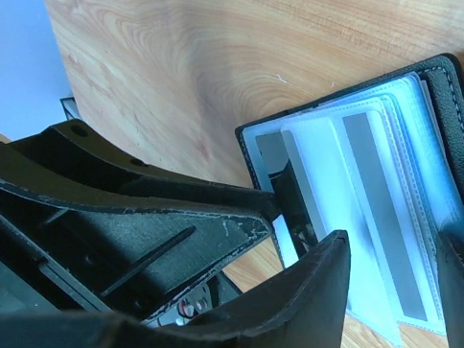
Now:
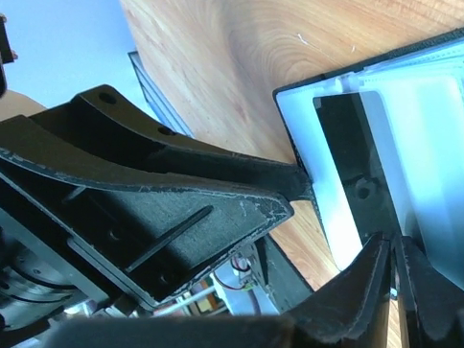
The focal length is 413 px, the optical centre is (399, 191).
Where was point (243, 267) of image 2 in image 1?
[188, 315]
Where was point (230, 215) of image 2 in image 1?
[212, 235]
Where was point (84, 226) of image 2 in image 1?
[59, 251]
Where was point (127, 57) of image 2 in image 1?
[59, 103]
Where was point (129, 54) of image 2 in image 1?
[62, 100]
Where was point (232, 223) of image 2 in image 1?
[213, 244]
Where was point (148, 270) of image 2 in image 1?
[121, 296]
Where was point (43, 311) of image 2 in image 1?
out of view
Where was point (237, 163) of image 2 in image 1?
[211, 192]
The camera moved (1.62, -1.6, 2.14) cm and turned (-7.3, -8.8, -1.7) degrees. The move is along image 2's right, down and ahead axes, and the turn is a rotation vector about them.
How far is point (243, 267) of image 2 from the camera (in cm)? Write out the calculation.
In image 1: (188, 315)
Lens distortion: small
With the camera's turn undone = (188, 315) rotated by (7.3, 8.8, 1.7) degrees = (265, 249)
Shift in x = 265 - 243 = 22 px
Pixels from centre = 265 - 399 = -134 px
Depth = (focal length * move right - pixels from centre * move ahead) / shift = (413 * 1.62 - (-134) * 2.14) / 22 = (669.06 - (-286.76)) / 22 = 955.82 / 22 = 43.4 cm
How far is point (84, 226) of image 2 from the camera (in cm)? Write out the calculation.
In image 1: (59, 251)
Lens distortion: too large to triangulate
Depth by eye ~ 17.7 cm
